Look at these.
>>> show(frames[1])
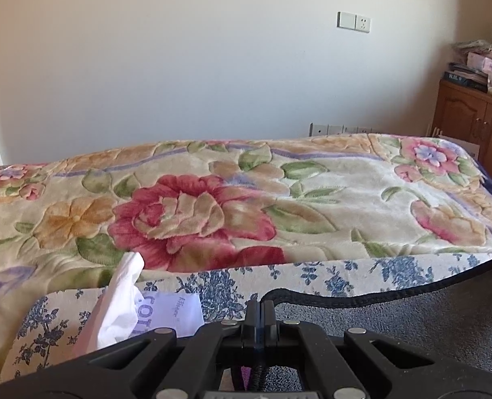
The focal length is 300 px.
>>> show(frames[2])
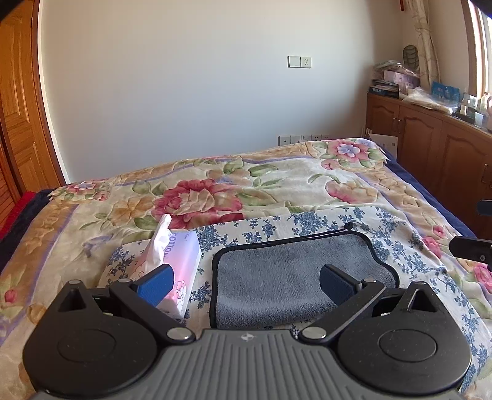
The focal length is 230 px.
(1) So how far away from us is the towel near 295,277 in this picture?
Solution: Somewhere near 34.9cm.
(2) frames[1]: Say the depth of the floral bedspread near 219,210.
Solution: 46.7cm from the camera.
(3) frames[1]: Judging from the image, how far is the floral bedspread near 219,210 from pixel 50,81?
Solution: I get 127.5cm.
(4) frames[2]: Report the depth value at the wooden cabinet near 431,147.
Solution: About 95.4cm.
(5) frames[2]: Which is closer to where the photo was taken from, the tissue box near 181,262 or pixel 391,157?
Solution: The tissue box near 181,262 is in front.
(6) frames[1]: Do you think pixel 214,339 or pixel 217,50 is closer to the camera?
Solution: Pixel 214,339 is in front.
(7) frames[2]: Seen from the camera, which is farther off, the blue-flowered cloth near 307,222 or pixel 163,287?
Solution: The blue-flowered cloth near 307,222.
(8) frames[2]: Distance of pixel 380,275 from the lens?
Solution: Looks like 29.3cm.
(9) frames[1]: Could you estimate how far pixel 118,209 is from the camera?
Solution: Approximately 47.1cm.
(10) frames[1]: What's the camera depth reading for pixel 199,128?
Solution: I'd estimate 137.8cm.
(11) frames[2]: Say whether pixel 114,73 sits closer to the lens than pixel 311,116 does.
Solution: Yes
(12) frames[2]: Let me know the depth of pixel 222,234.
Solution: 46.7cm.
